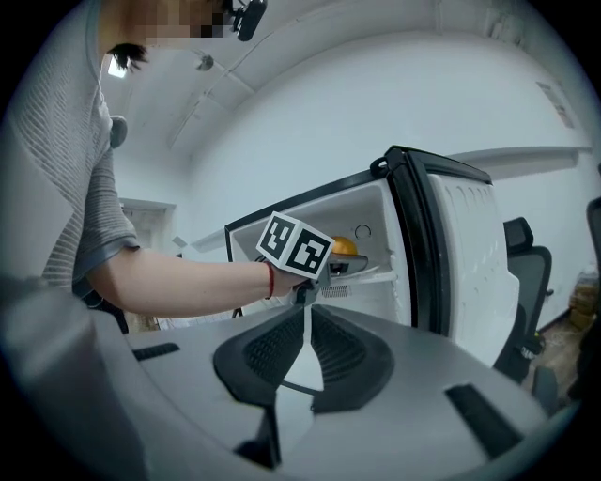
the spot at pixel (392, 128) z-depth	68.2 cm
more remote of the spot at pixel (350, 158) and the spot at pixel (248, 271)	the spot at pixel (350, 158)
the spot at pixel (202, 256) z-depth	191.1 cm
deeper of the spot at pixel (394, 181) and the spot at pixel (249, 167)	the spot at pixel (249, 167)
the spot at pixel (387, 234) camera distance	23.1 cm
